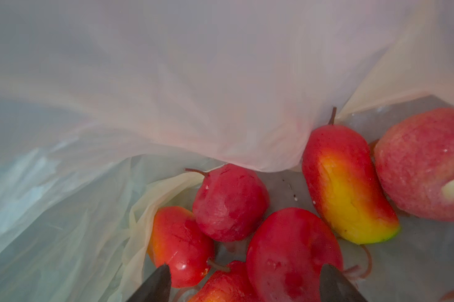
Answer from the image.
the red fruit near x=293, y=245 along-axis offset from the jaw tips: 3.1 cm
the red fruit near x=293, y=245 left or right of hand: right
